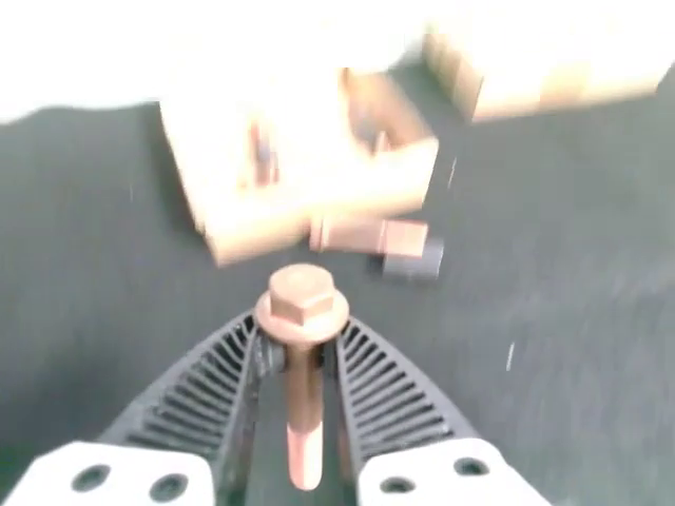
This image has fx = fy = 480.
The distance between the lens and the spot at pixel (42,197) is 13 in.
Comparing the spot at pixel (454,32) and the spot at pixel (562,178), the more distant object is the spot at pixel (454,32).
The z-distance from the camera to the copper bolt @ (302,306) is 4 in.
